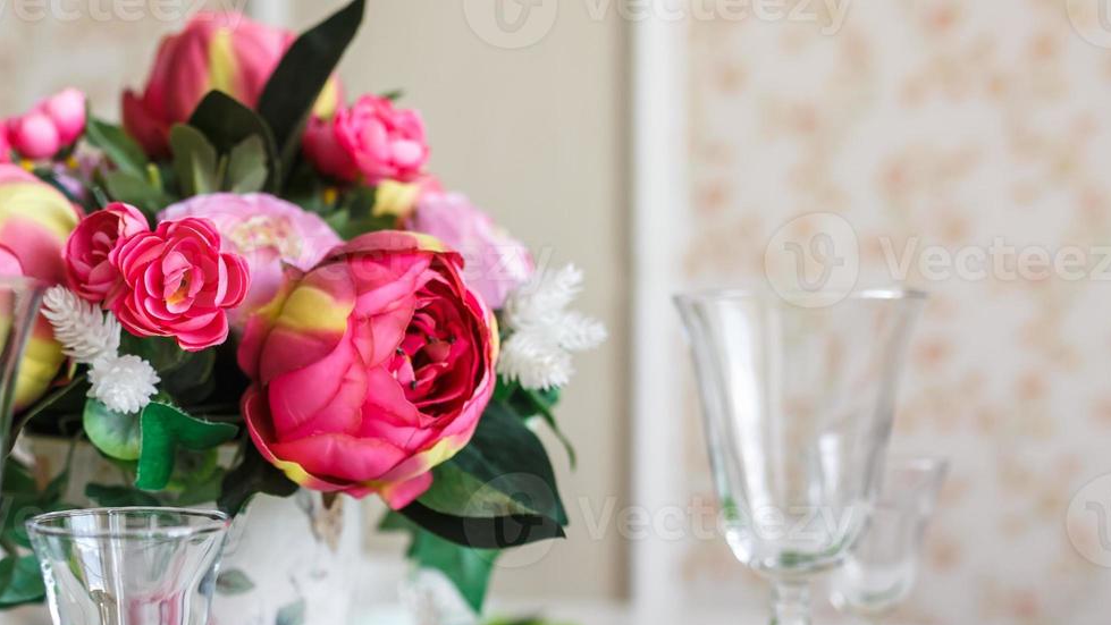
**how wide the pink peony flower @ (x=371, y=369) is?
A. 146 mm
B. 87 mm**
B. 87 mm

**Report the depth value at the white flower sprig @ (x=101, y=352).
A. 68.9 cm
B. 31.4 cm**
A. 68.9 cm

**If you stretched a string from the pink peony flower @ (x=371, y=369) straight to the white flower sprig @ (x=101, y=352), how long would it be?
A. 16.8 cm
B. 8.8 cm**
B. 8.8 cm

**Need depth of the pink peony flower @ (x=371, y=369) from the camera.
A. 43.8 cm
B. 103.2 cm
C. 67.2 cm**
C. 67.2 cm

